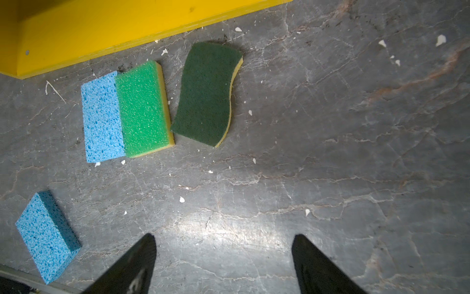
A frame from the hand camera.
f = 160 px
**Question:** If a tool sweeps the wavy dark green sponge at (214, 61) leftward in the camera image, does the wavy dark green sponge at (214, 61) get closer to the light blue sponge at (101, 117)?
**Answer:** yes

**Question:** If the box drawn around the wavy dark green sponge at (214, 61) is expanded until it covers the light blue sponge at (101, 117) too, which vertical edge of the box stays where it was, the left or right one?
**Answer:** right

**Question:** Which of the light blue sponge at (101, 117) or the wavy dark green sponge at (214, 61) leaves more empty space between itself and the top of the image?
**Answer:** the light blue sponge

